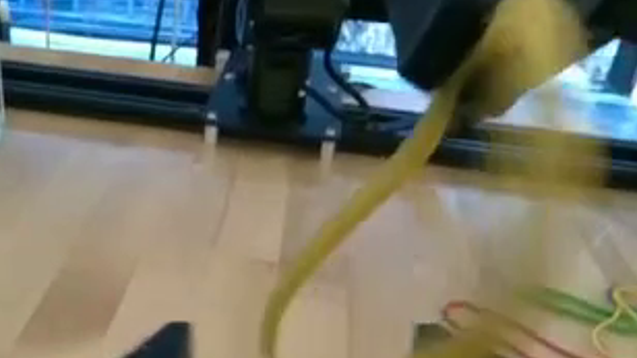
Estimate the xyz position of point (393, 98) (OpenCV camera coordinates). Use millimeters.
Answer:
(74, -81, 717)

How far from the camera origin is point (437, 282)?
474 mm

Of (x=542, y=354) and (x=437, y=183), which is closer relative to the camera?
(x=542, y=354)

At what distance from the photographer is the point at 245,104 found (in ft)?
2.07

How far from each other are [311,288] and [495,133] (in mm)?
298

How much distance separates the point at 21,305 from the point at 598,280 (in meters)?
0.40

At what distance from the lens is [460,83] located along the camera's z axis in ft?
0.26

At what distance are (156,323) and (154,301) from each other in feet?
0.07

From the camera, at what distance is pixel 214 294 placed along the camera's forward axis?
0.42m

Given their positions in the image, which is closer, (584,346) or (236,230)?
(584,346)

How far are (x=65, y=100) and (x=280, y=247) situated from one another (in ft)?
0.93

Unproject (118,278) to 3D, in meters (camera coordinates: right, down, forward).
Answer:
(-0.130, 0.064, 0.419)

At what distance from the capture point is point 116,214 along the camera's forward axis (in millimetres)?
486

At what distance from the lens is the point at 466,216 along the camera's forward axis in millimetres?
565

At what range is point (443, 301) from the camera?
1.503 feet

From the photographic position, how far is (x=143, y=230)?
0.47 metres

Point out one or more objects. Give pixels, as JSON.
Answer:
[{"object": "yellow band", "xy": [350, 303]}]
